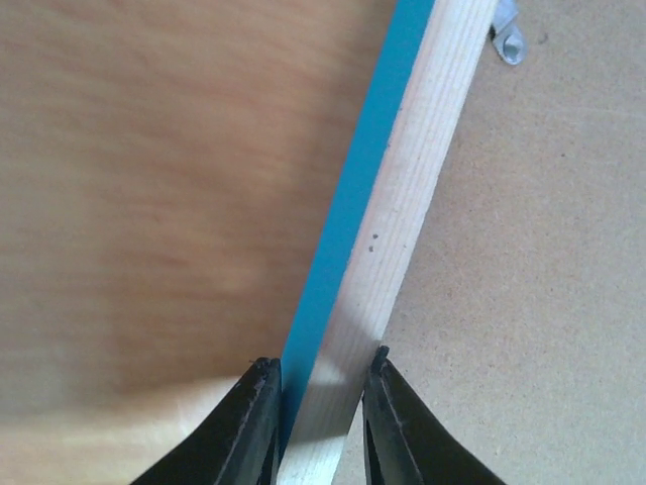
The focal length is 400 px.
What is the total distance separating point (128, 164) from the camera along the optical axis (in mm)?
84

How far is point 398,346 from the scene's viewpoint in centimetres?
10.8

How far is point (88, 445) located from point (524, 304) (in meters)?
0.124

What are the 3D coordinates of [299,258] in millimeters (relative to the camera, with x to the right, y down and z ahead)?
(-5, 5, 101)

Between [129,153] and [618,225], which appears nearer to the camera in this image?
[129,153]

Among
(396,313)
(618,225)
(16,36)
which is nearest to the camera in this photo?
(16,36)

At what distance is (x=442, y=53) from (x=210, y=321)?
79 mm

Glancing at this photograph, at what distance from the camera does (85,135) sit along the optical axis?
0.265 feet

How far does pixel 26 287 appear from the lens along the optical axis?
0.083 meters

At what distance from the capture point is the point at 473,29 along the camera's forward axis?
78 mm

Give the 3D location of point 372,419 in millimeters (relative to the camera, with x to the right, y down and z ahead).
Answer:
(11, 37, 81)

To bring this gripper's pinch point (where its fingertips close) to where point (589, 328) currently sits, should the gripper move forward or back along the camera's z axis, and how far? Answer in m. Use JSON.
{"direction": "forward", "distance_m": 0.037}

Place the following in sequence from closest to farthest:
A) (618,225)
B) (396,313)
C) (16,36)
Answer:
(16,36), (396,313), (618,225)

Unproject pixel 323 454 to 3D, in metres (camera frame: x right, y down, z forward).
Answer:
(0.001, 0.047, 0.087)

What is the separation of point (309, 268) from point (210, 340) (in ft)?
0.100

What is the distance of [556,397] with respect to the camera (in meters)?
0.133

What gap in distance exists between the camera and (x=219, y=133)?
8.9 centimetres

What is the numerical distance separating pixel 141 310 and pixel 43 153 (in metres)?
0.039

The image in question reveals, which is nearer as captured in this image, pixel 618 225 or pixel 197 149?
pixel 197 149

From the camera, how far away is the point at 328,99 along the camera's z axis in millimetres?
95

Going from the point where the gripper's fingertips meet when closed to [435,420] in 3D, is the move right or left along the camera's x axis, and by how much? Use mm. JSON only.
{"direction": "right", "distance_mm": 18}

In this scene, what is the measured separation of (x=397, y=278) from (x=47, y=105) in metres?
0.079

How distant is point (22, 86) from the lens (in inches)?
2.98

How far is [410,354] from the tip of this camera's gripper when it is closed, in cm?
2.9

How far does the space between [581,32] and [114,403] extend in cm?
15.4

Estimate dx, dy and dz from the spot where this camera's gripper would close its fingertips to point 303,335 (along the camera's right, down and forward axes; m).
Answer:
(-0.004, -0.012, -0.005)
